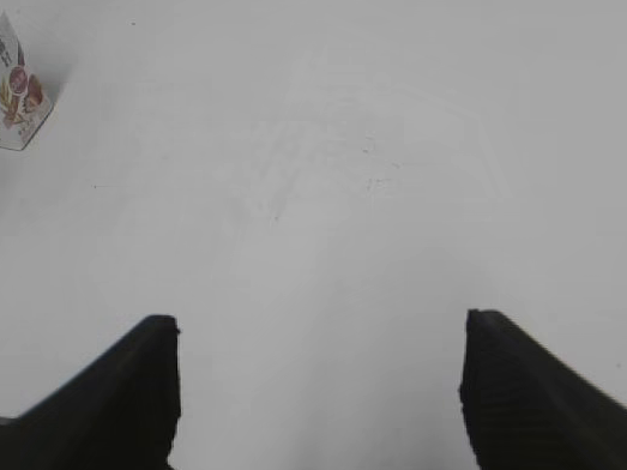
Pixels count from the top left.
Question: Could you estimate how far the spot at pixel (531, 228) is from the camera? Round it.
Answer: 41cm

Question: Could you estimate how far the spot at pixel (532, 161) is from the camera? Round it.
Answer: 45cm

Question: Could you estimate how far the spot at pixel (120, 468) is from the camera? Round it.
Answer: 9cm

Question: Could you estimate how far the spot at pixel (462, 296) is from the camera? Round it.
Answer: 38cm

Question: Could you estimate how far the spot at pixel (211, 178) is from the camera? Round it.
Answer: 44cm

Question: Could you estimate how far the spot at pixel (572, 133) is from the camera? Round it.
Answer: 47cm

